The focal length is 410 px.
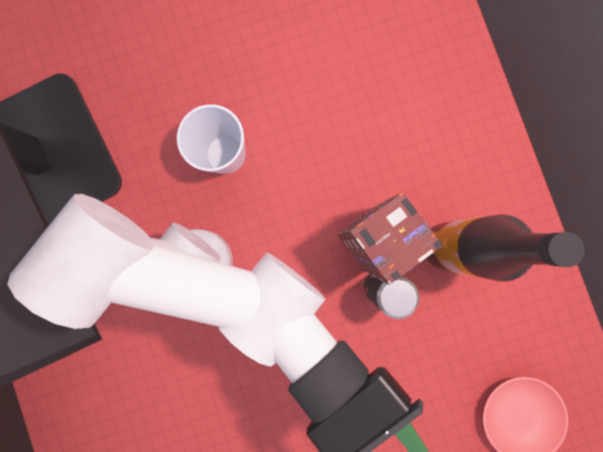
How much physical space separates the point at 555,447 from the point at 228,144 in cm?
67.3

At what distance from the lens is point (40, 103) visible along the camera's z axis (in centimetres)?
65.9

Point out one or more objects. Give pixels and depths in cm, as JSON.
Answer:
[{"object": "bowl", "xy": [525, 416], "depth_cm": 63.2}, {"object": "box", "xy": [390, 239], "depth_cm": 45.0}, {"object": "bottle", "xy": [501, 248], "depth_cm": 42.2}, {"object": "can", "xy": [393, 297], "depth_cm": 51.4}]

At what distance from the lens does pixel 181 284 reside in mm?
357

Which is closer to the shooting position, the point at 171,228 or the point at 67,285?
the point at 67,285

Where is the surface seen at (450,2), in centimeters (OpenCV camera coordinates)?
(24.1, -36.2, 66.4)

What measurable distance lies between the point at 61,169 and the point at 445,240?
0.593 metres

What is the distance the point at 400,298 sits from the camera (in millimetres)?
514

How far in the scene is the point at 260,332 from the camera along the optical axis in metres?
0.385

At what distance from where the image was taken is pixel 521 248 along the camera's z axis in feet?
1.288

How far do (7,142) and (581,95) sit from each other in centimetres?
97.6

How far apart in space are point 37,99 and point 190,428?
0.579 m

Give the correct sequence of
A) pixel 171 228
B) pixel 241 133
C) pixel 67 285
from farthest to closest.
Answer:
pixel 241 133, pixel 171 228, pixel 67 285

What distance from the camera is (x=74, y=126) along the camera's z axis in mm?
657

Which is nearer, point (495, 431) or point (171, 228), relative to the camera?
point (171, 228)

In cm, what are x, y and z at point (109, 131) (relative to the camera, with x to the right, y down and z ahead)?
(-31.1, -15.3, 66.6)

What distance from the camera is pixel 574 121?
32.86 inches

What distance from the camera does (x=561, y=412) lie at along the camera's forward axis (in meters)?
0.613
